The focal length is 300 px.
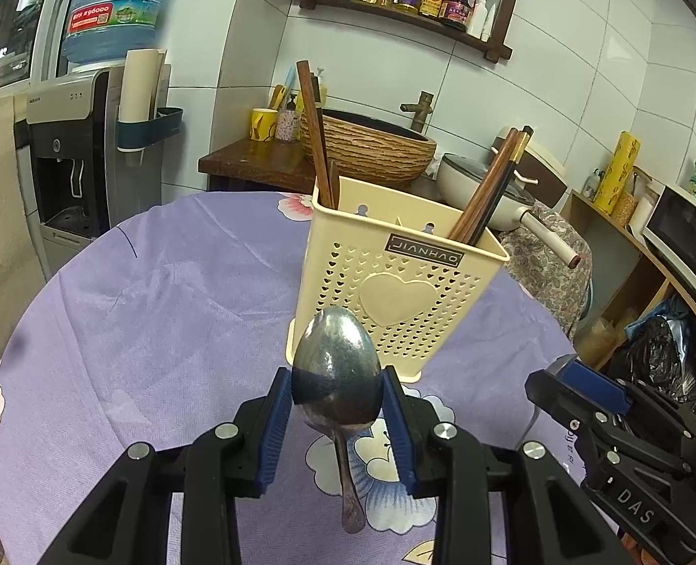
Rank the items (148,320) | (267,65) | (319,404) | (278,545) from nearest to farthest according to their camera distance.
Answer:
(319,404) → (278,545) → (148,320) → (267,65)

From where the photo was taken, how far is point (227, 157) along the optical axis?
2.255 feet

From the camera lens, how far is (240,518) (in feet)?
0.480

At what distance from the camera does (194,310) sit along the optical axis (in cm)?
27.6

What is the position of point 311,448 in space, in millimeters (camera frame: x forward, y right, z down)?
(205, -27, 126)

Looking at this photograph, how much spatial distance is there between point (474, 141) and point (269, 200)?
34.60 inches

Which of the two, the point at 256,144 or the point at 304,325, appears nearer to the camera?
the point at 304,325

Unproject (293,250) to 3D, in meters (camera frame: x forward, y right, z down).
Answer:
(0.405, -0.074, -0.044)

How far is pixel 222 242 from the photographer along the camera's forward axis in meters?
0.372

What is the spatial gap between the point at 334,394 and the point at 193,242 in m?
0.328

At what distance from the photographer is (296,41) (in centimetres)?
82.6

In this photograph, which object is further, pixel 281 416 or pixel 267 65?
pixel 267 65

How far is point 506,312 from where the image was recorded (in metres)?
0.404

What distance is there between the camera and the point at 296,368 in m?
0.119

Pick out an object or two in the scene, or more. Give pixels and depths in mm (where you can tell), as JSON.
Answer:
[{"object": "wall tiles", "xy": [561, 87]}, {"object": "metal spoon", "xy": [336, 374], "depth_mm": 111}, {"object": "purple tablecloth", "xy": [166, 319], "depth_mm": 256}]

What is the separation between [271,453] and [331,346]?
4.8 centimetres

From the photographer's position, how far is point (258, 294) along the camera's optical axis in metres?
0.323

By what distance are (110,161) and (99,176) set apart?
4.4 centimetres
